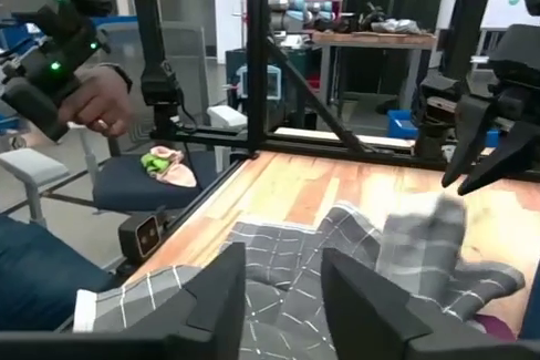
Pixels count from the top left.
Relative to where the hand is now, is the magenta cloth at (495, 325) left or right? right
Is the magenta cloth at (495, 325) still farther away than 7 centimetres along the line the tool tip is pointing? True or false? true
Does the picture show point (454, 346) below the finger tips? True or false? true
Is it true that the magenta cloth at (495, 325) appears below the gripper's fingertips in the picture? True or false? true
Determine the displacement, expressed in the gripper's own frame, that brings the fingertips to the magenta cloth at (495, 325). 21.6 centimetres right; 17.0 centimetres down; 17.1 centimetres forward
